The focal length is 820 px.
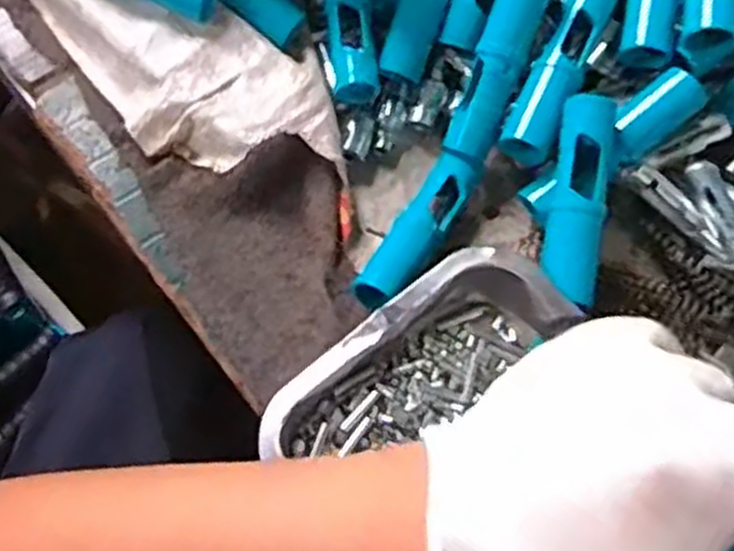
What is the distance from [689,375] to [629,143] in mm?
243

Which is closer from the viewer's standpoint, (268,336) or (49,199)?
(268,336)

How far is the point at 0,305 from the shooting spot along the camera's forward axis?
0.643 meters

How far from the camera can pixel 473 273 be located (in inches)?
19.07

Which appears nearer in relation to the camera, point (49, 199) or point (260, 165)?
point (260, 165)

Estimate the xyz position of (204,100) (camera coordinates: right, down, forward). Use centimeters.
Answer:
(-10.2, -11.0, 50.0)

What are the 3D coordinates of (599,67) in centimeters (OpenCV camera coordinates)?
(15.2, -13.9, 55.3)

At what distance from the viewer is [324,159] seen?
20.06 inches

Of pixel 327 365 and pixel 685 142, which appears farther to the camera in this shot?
pixel 685 142

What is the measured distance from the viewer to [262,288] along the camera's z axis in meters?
0.494

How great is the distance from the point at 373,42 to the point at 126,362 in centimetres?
29.0

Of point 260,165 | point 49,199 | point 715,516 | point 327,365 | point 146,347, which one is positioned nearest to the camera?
point 715,516

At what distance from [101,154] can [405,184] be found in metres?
0.202

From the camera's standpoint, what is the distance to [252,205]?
1.687ft

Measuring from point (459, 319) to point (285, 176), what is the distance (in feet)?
0.456

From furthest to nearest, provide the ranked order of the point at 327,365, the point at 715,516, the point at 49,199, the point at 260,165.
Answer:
the point at 49,199 > the point at 260,165 > the point at 327,365 > the point at 715,516

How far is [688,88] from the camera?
0.507m

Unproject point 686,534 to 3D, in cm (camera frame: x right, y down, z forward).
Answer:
(8.9, 7.2, 24.6)

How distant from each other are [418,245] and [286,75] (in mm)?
139

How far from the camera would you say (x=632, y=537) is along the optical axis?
0.251 m

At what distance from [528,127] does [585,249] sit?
0.083m

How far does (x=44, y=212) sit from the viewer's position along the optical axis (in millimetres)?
830

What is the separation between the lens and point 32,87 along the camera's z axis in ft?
1.778
